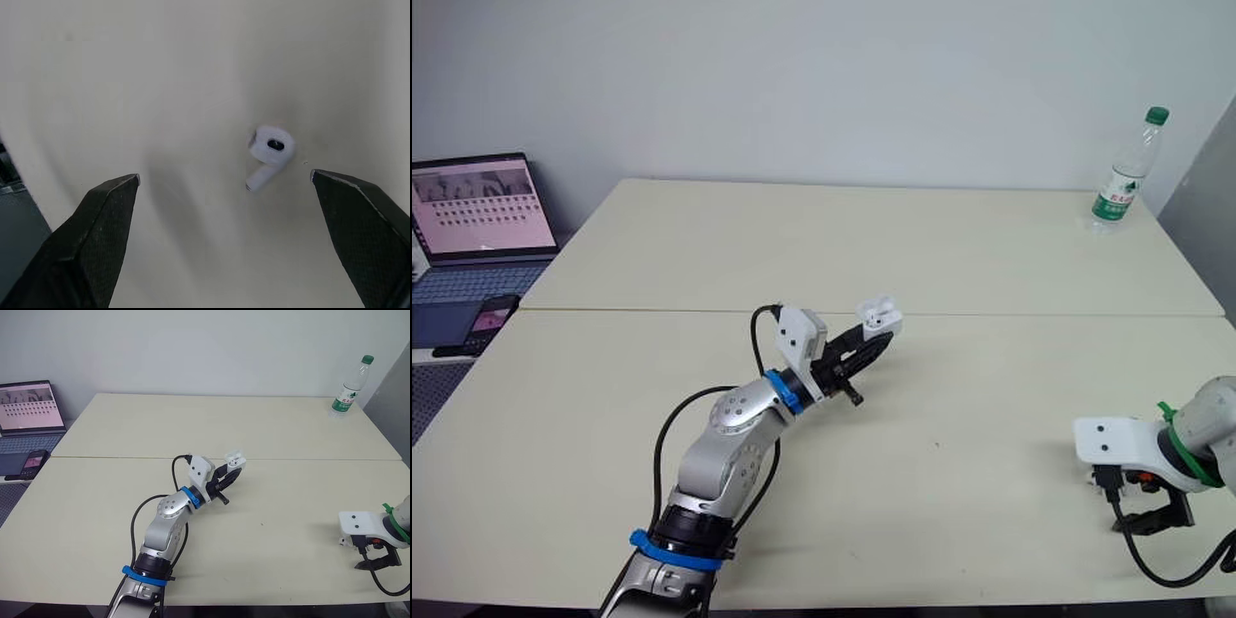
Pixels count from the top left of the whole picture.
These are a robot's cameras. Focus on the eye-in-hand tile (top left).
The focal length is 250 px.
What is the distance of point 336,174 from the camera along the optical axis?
8.6 cm

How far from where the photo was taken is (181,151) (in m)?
0.110

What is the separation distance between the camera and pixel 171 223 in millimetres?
124

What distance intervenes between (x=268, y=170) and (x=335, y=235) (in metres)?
0.034

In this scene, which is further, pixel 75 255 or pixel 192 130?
pixel 192 130

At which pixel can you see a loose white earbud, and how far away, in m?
(269, 154), 0.101 m

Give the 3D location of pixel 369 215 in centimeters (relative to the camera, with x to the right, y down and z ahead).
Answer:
(4.5, 1.6, 6.7)

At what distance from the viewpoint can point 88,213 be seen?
6.6 cm

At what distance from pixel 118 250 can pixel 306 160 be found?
76mm

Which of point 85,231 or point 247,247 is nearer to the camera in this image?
point 85,231

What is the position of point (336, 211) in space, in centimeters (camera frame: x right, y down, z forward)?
(4.4, 1.9, 8.3)

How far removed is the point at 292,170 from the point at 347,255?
0.119ft

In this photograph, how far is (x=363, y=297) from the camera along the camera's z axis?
0.068 metres

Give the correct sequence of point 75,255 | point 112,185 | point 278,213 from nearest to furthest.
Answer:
point 75,255, point 112,185, point 278,213

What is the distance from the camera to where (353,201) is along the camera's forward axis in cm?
7.4

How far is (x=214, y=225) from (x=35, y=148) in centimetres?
9.8

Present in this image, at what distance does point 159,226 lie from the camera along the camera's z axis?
0.126m

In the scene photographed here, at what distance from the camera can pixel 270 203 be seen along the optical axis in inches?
4.34
